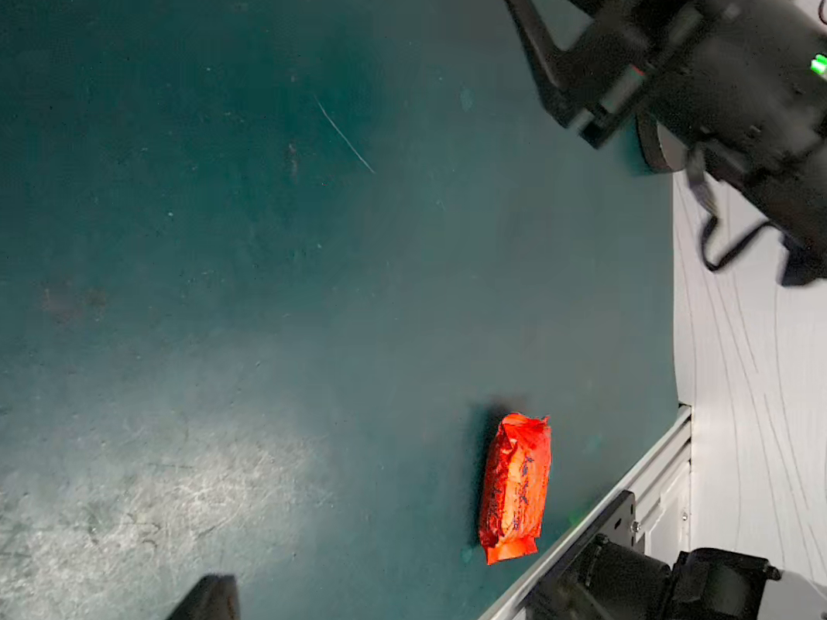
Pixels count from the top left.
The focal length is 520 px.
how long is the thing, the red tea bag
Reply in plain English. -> About 9.3cm.
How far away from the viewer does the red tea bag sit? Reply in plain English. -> Around 34.3cm.
